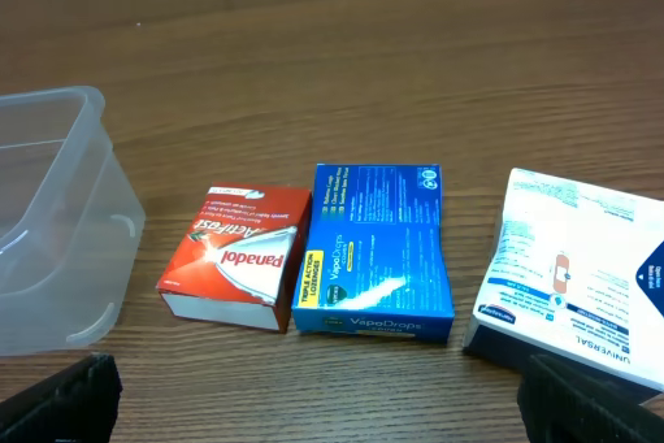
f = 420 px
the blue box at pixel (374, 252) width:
7 cm
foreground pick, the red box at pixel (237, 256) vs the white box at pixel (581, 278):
the white box
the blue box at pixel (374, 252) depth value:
23 cm
